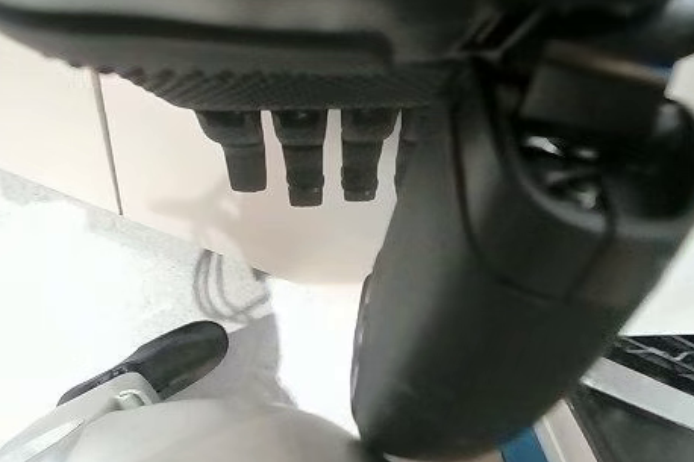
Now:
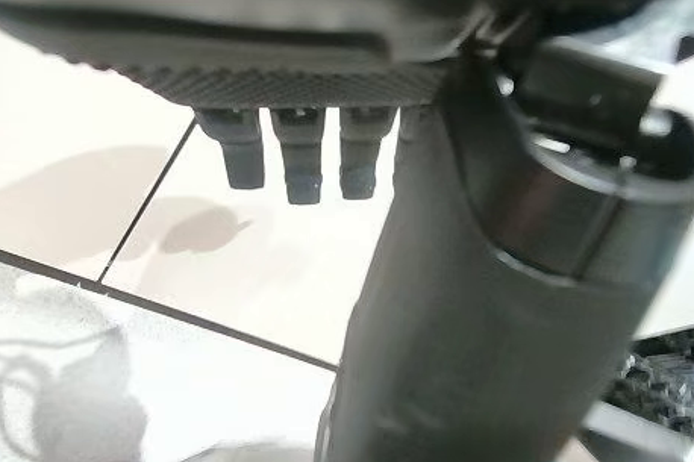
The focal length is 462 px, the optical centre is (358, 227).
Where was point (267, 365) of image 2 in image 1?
[294, 296]
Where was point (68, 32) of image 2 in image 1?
on the gripper
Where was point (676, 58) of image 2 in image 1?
on the gripper
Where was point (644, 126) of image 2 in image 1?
on the gripper
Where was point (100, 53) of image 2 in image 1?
on the gripper
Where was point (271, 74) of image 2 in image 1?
on the gripper
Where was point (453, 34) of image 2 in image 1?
on the gripper
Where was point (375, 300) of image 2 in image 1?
on the gripper
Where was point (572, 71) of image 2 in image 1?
on the gripper
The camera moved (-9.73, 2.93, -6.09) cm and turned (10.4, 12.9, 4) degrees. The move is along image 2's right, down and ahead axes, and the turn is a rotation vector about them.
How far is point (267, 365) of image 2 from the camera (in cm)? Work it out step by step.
Same point in image 1: (294, 296)
Lens distortion: small
With the camera's turn undone = (294, 296) rotated by (-10.4, -12.9, -4) degrees = (185, 401)
Parallax in x = 185 - 267 = -82 px
Pixels from centre = 185 - 358 = -173 px
Depth = (focal length * move right - pixels from centre * move ahead) / parallax = (462 * (-9.73) - (-173) * (-6.09)) / (-82) = (-4495.26 - 1053.57) / (-82) = -5548.83 / (-82) = 67.7 cm
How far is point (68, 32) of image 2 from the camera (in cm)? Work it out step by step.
Same point in image 1: it moves with the camera, so can't triangulate
Estimated depth ≈ 5.9 cm
